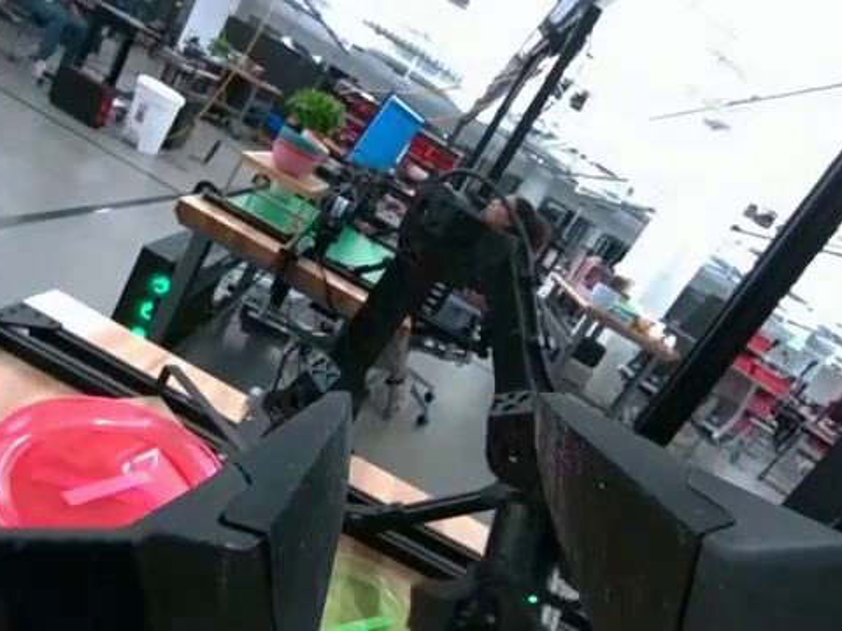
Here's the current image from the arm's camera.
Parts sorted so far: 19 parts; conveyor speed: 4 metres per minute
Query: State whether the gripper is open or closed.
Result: The gripper is open.
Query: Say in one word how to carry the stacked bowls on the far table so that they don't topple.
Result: Level
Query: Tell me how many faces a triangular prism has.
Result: A triangular prism has five faces.
Query: Tell me whether the jaws would still fall short of the pink plate located at (81,465) once pushed 9.3 centimetres along their axis.
Result: yep
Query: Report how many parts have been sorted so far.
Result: 19 parts have been sorted so far.
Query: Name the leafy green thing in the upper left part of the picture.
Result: A potted plant
Query: Where is the pink plate located at (81,465) left-right relative to the gripper fingers, and how far? Reply in plain English.
Result: Something like 22.4 centimetres left.
